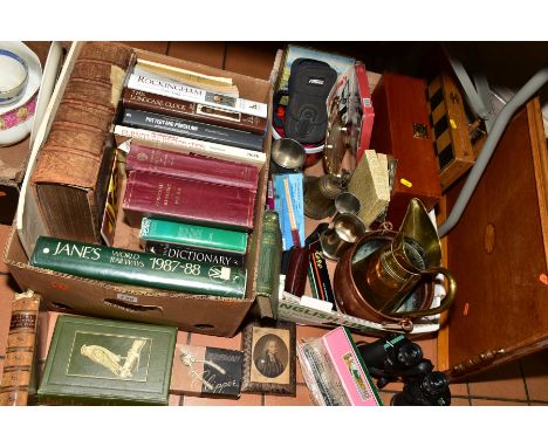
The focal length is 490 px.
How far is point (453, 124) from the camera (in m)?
1.308
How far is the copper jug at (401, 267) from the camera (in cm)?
112.1
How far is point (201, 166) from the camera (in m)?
1.097
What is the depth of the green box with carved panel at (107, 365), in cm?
100.1
